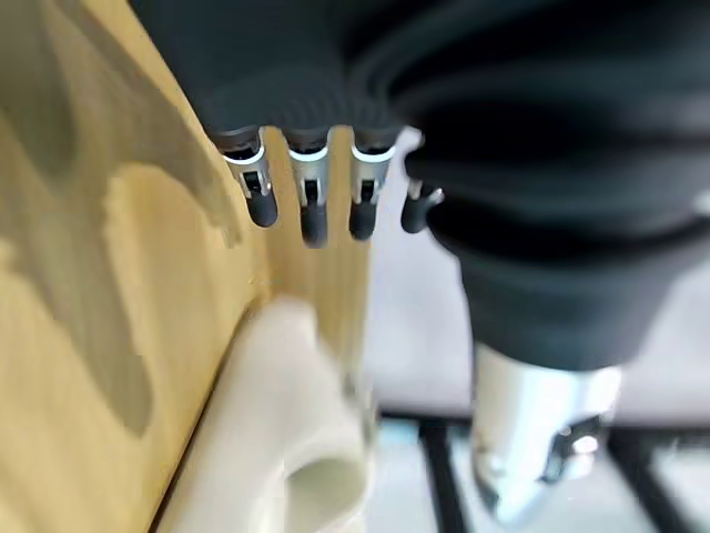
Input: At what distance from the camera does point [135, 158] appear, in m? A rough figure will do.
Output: 0.16 m.
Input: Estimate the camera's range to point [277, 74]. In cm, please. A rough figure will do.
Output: 6 cm.
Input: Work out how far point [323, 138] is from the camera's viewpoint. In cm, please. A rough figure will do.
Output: 11 cm.
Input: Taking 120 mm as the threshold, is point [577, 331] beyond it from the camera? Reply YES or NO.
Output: NO.
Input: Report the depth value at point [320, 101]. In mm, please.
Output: 68 mm.
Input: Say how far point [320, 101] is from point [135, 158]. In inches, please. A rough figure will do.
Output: 5 in.
